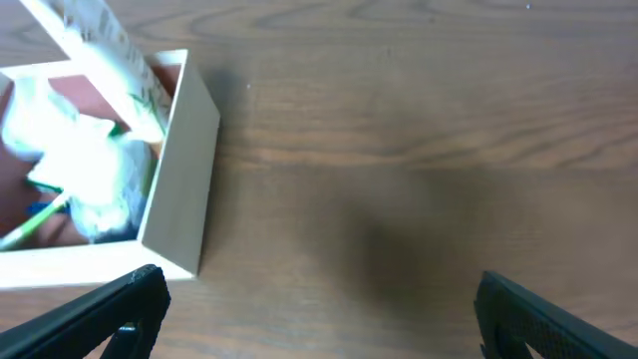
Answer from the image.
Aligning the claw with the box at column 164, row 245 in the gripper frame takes 4.4 inches to the left and 2.8 inches down.
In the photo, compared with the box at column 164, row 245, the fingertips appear lower.
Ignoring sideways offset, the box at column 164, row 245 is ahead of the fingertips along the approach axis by 4.8 inches.
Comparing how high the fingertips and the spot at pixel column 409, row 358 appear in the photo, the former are higher.
